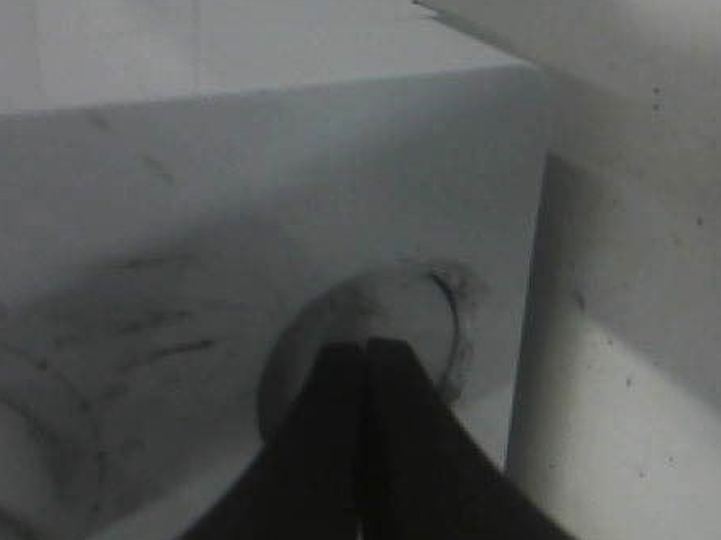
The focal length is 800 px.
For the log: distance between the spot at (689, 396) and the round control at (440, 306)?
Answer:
3.9 cm
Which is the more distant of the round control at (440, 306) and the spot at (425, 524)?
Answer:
The round control at (440, 306)
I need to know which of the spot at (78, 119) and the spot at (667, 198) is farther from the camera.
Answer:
The spot at (667, 198)
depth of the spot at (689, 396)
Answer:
12.2 cm
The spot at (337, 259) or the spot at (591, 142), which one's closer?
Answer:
The spot at (337, 259)
